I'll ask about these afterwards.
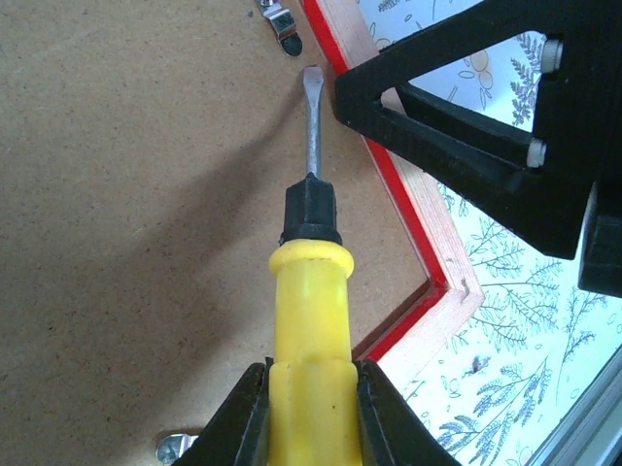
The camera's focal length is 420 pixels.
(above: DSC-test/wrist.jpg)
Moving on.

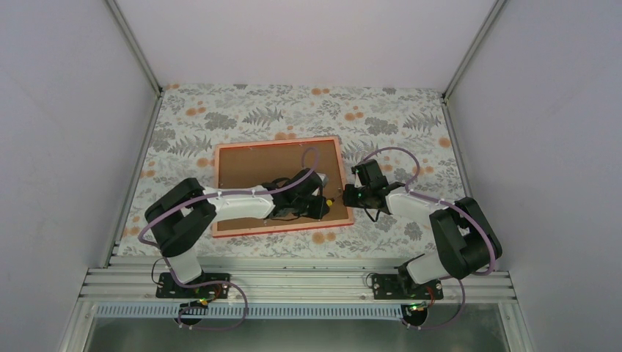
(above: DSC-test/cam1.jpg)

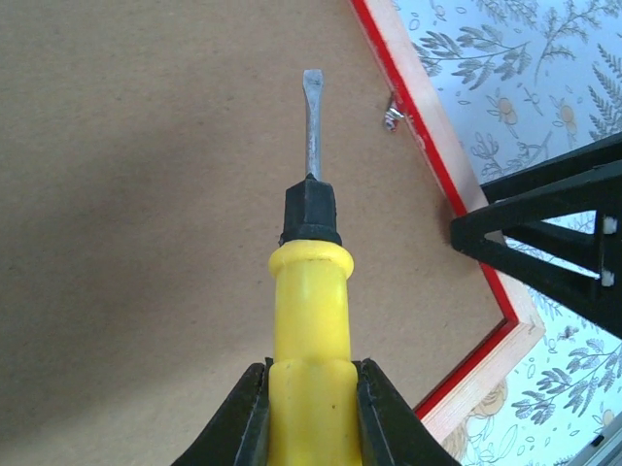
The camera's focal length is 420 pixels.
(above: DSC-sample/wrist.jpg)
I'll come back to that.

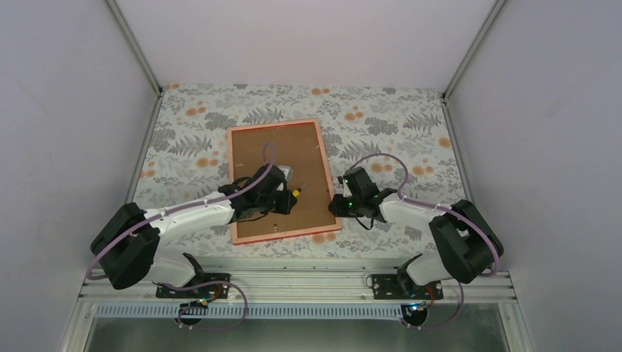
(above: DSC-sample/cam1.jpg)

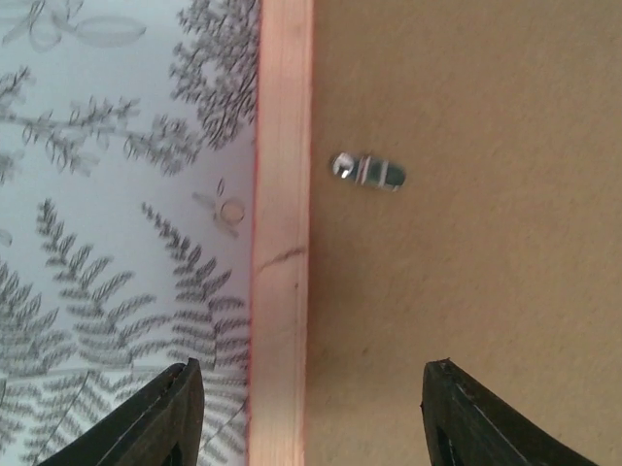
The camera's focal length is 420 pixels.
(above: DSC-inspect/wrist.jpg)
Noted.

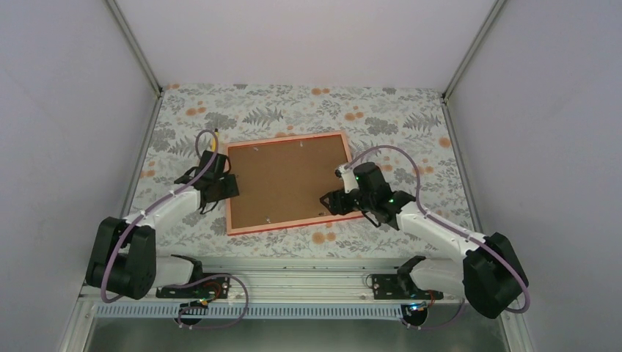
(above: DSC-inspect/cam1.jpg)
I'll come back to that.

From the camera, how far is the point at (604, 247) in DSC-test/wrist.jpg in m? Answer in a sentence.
The camera is 0.083m from the point at (604, 247) in DSC-test/wrist.jpg.
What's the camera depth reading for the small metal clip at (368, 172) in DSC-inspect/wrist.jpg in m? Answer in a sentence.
The depth is 0.131m.
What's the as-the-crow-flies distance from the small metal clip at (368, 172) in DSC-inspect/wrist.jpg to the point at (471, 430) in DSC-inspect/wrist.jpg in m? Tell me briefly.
0.082m
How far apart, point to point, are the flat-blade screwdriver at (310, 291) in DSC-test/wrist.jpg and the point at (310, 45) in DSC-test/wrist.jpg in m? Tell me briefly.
Around 0.085m, point to point.
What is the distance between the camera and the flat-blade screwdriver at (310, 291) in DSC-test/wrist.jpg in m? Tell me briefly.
Approximately 0.091m.
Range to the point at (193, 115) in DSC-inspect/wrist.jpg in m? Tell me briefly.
Roughly 0.133m.
